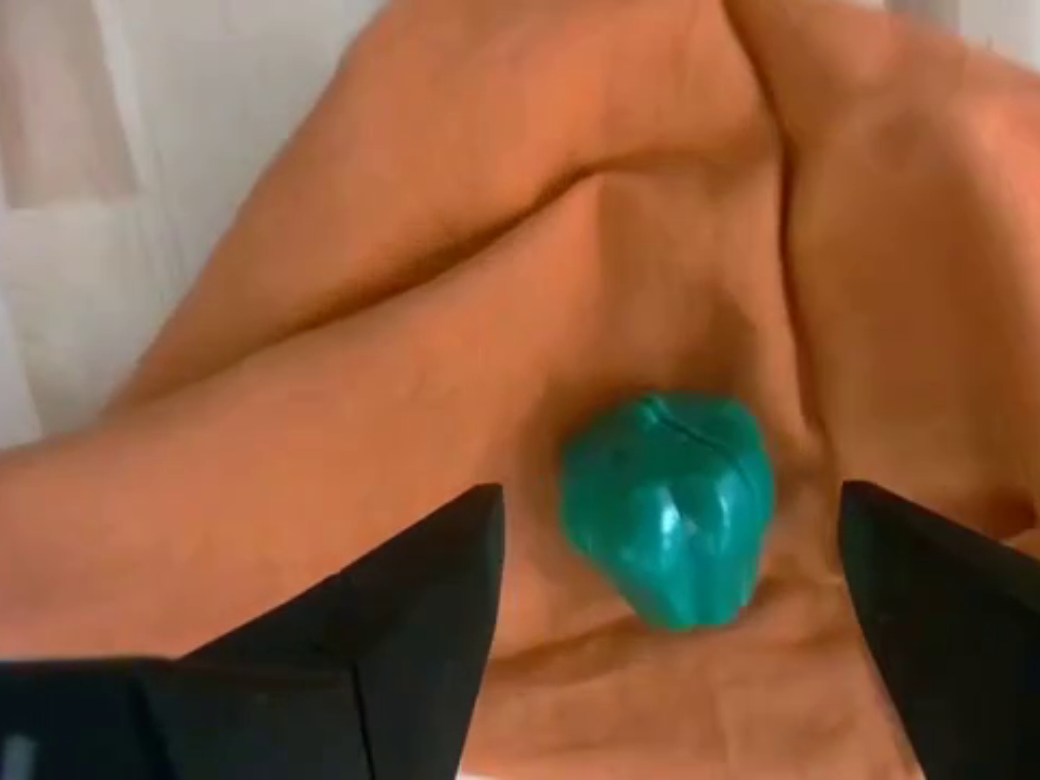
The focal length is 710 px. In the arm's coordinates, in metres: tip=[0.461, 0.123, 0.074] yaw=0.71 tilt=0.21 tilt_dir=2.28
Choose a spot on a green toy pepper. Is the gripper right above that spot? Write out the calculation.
Green toy pepper: pixel (666, 469)
Where the gripper would land: (666, 452)
Gap right in the picture ≈ 0.000 m
Gap up in the picture ≈ -0.003 m
Picture right, in the arm's axes = (cos(yaw), sin(yaw)) = (cos(0.71), sin(0.71)) = (0.758, 0.652)
Picture up, in the arm's axes = (-sin(yaw), cos(yaw)) = (-0.652, 0.758)
Move = gap right × picture right + gap up × picture up = 0.000 × (0.758, 0.652) + (-0.003) × (-0.652, 0.758) = (0.002, -0.002) m
Target = tip + move = (0.461, 0.123) + (0.002, -0.002) = (0.463, 0.121) m
Length of the move = √(0.002² + (-0.002)²) = 0.003 m
Lined up (within 0.02 m)? 0.003 < 0.02, so yes
